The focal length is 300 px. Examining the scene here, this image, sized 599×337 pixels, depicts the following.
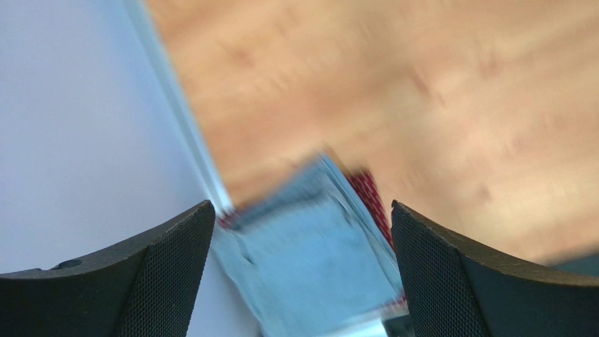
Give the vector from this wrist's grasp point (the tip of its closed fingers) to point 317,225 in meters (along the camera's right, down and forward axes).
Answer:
(0.018, 0.052, 0.247)

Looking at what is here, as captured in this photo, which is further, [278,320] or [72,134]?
[278,320]

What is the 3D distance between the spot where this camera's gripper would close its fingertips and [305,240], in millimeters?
264

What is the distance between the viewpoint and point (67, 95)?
0.33 m

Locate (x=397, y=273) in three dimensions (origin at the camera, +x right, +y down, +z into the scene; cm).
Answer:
(12.2, 13.3, 39.6)

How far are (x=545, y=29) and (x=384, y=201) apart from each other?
293 mm

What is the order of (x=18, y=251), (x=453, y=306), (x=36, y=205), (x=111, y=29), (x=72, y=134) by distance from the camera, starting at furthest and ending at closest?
(x=111, y=29) → (x=72, y=134) → (x=36, y=205) → (x=18, y=251) → (x=453, y=306)

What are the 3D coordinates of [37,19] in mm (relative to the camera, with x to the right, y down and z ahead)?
(-294, -168, 332)

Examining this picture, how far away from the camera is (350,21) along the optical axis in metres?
0.41

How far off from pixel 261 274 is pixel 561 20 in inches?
19.76

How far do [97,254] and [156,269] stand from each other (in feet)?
0.05

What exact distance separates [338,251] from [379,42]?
0.28 m

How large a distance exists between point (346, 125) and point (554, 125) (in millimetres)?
266

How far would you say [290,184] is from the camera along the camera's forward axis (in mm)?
424

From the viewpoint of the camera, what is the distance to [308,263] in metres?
0.41

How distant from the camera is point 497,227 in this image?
416mm

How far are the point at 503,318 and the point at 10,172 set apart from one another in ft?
1.15

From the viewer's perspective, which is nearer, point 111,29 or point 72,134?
point 72,134

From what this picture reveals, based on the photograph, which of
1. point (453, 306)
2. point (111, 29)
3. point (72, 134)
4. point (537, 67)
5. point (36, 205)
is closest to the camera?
point (453, 306)

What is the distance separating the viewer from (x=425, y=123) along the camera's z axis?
413mm

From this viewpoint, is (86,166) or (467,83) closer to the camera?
(86,166)

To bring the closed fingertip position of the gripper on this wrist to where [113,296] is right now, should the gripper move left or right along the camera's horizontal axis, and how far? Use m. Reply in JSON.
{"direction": "left", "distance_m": 0.044}

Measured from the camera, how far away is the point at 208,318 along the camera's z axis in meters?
0.41

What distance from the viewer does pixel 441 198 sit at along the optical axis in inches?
16.65

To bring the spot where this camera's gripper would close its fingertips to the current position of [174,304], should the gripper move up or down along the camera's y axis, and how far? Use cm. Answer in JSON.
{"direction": "down", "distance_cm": 2.7}

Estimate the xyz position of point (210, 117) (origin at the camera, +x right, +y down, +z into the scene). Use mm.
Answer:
(-142, -83, 463)

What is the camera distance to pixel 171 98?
0.47 m
